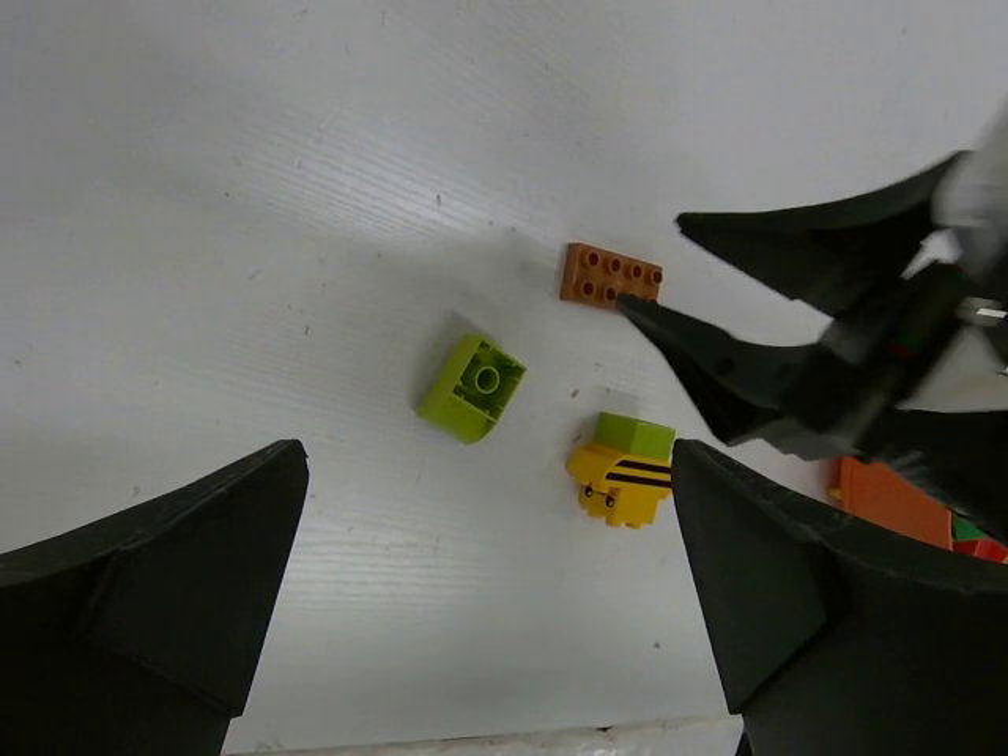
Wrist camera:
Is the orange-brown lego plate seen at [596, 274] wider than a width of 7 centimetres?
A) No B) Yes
A
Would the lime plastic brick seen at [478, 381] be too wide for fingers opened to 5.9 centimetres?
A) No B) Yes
A
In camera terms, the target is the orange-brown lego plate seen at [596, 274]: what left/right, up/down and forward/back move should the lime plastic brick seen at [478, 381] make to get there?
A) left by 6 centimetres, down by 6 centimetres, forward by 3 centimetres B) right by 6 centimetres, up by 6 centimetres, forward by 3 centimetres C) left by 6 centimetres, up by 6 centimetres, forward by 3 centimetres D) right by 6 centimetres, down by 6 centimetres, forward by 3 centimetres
B
